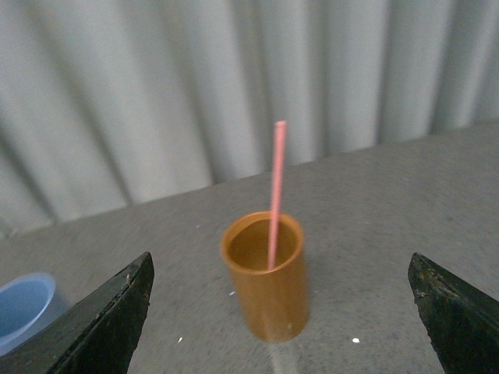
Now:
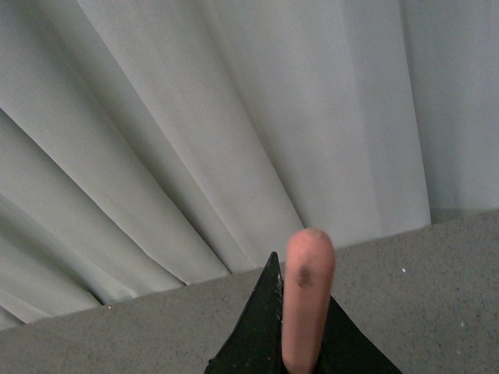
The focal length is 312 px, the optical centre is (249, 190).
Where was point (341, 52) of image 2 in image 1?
[131, 40]
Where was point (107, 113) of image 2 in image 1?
out of view
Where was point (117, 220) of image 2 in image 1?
out of view
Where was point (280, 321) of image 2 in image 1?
on the gripper
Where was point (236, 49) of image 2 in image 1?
[65, 22]
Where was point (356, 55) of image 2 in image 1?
[141, 44]
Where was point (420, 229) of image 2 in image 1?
[202, 185]
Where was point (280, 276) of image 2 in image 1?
on the gripper
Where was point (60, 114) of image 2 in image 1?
out of view
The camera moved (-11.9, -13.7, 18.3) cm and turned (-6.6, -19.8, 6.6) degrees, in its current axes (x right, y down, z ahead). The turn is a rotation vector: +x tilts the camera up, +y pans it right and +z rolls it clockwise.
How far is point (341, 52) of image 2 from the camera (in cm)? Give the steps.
Same point in image 1: (131, 40)
Lens distortion: small
Corrected for the turn = (131, 40) rotated by (6.6, 19.8, -6.6) degrees = (223, 15)
Shift in x = 223 - 341 = -118 px
Pixels from centre = 223 - 249 = -26 px
Depth = (focal length × move right - pixels from centre × move ahead) / shift = (312 × (-11.9) - (-26) × 18.3) / (-118) = (-3712.8 - (-475.8)) / (-118) = -3237 / (-118) = 27.4 cm
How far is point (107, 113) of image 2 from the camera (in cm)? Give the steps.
Same point in image 1: out of view, so can't triangulate
Estimated depth ≈ 34.4 cm
